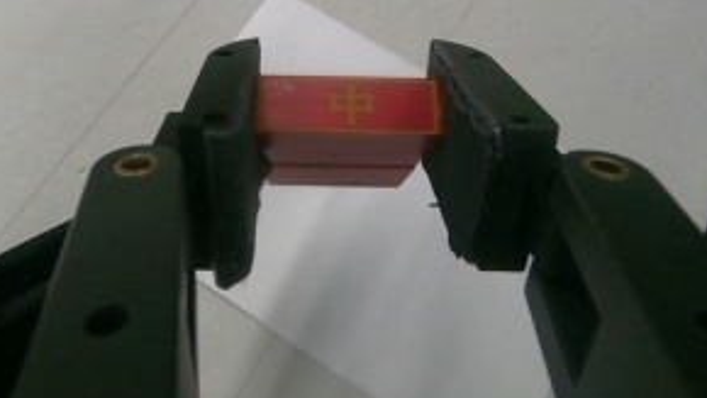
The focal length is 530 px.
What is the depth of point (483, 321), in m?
0.167
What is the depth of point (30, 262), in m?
0.073
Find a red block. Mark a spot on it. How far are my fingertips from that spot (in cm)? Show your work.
Where the fingertips would meet: pixel (330, 111), depth ≈ 10.8 cm
Red block: pixel (347, 128), depth ≈ 8.4 cm
Forward = object depth - fingertip depth = 8.4 - 10.8 = -2.4 cm
Right of the fingertips ≈ 0.2 cm
Down from the fingertips ≈ 0.4 cm
Distance = √(forward² + right² + down²) = √((-2.4)² + 0.2² + 0.4²) = 2.4 cm
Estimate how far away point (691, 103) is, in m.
0.199
